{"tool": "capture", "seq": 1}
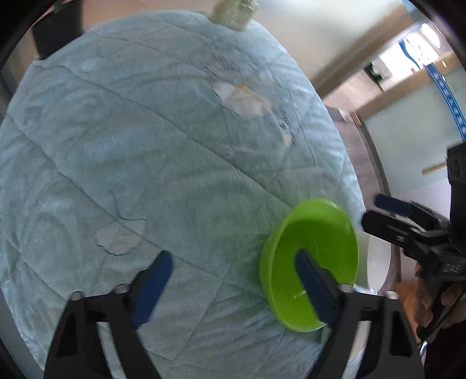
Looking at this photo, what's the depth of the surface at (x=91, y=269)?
Around 10.3 cm
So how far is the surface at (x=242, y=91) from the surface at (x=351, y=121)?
Around 170.8 cm
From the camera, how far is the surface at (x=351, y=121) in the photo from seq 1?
Around 131.1 cm
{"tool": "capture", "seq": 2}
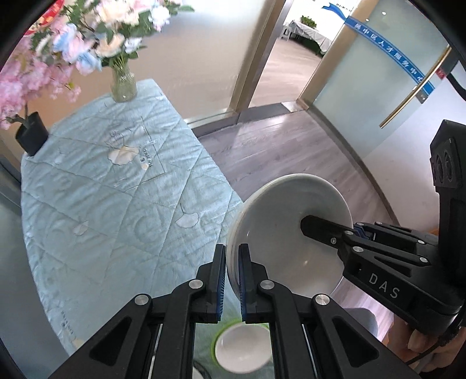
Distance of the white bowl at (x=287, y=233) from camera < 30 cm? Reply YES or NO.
YES
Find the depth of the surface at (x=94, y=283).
Around 26.0 cm
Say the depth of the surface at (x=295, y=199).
Around 13.3 cm
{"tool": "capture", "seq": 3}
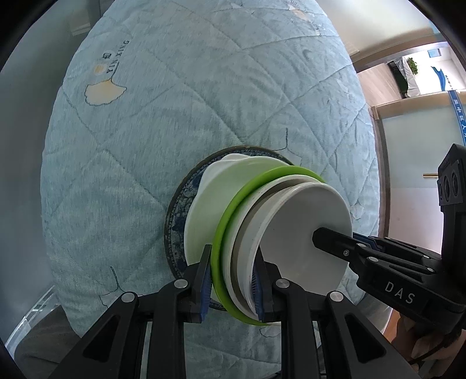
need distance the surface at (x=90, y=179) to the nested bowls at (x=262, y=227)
Around 15.5 cm
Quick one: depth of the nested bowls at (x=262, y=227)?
Around 8.9 cm
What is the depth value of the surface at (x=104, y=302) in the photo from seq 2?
Around 25.1 cm
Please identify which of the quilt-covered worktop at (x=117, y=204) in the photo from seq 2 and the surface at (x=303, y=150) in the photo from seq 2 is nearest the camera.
The quilt-covered worktop at (x=117, y=204) in the photo from seq 2
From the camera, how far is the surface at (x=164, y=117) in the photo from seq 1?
Around 14.9 cm
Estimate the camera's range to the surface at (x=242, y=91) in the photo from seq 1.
Around 19.2 cm
